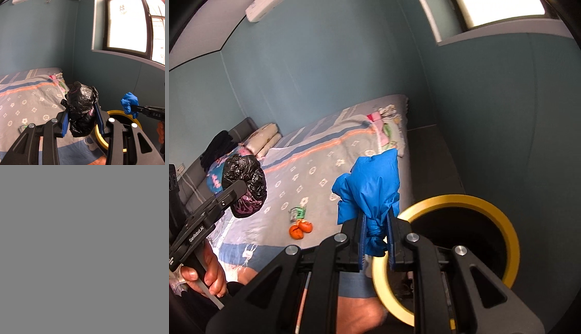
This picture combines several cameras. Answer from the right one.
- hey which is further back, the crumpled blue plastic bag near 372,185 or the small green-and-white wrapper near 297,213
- My answer is the small green-and-white wrapper.
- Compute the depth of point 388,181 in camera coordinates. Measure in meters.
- About 0.11 meters.
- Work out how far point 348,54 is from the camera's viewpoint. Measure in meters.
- 1.35 meters, roughly.
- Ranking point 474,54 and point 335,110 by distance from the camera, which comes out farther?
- Point 335,110 is the farther one.
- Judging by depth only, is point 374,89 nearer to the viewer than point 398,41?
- No.
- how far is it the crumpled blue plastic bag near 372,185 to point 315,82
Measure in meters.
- Looks like 1.92 meters.
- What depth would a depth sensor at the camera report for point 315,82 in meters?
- I'd say 1.58 meters.
